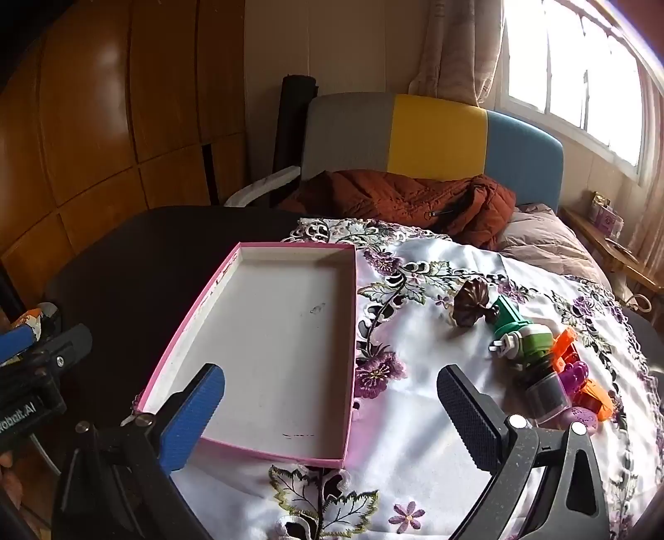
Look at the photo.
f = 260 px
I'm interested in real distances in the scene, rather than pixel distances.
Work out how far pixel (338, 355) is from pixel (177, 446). roughly 20.3 cm
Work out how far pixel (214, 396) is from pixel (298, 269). roughly 29.1 cm
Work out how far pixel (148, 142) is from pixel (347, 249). roughly 99.3 cm
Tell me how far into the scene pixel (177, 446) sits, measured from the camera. 6.1 cm, roughly.
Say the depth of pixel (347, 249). Approximately 37.8 cm.
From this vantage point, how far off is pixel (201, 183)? Pixel (201, 183) sits about 107.3 cm away.
